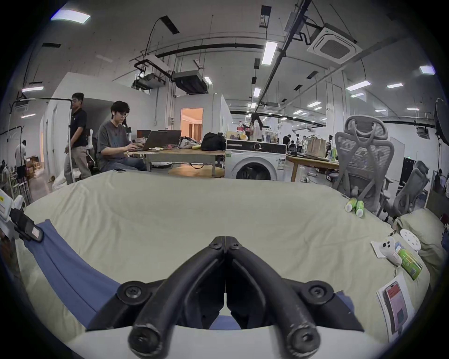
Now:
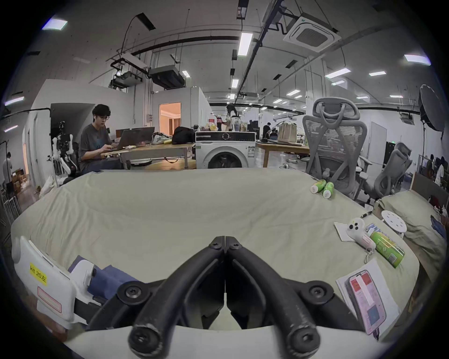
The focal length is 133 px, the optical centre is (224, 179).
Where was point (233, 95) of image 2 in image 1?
[254, 104]
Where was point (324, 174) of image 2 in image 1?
[352, 192]
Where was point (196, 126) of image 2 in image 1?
[221, 133]
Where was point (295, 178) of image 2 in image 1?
[328, 195]
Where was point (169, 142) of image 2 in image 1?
[198, 148]
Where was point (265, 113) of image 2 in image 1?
[284, 123]
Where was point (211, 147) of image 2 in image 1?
[241, 156]
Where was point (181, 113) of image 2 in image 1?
[203, 119]
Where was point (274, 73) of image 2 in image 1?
[295, 84]
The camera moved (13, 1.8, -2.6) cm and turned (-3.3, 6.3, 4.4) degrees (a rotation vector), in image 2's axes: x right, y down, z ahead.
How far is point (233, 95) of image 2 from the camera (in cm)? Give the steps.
Same point in image 1: (254, 104)
Lens distortion: too large to triangulate
Depth ~ 693.1 cm
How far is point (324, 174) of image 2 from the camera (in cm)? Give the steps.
Same point in image 1: (352, 192)
Lens distortion: too large to triangulate
Depth ~ 78.5 cm
